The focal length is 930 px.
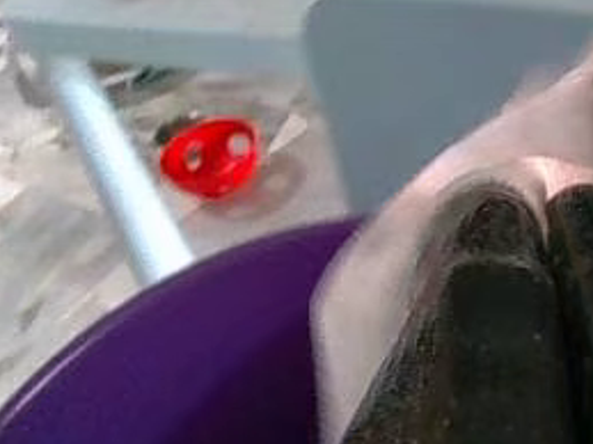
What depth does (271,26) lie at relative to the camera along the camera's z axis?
81.8 centimetres

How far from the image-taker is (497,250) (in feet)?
0.25

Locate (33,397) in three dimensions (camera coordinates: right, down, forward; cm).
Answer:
(-9.7, 6.5, 37.6)

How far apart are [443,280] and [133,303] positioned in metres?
0.33

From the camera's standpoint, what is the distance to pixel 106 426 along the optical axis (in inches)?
15.67

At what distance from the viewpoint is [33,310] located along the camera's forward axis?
4.526 ft

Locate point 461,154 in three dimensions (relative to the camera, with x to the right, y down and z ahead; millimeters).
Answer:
(20, -8, 110)

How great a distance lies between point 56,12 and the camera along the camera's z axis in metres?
0.96

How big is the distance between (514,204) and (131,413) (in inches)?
13.27

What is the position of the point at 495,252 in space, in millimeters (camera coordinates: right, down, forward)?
(16, 3, 75)

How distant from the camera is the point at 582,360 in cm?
6.5

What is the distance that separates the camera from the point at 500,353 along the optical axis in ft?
0.21

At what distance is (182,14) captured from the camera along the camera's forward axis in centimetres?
88.0

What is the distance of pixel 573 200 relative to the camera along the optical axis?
0.281 ft
